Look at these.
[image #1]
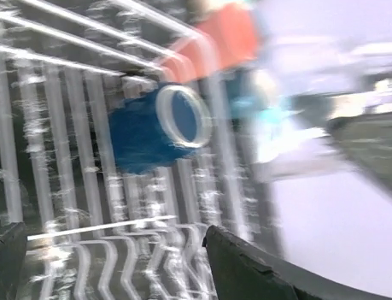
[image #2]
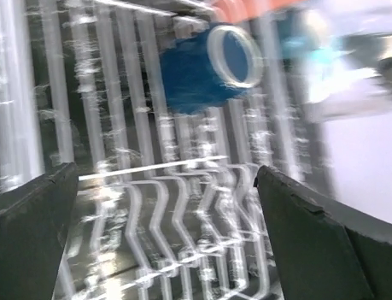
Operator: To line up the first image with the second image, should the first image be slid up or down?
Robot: up
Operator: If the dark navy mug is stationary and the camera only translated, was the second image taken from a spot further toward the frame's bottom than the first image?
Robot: yes
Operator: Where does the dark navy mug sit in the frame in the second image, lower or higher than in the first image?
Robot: higher
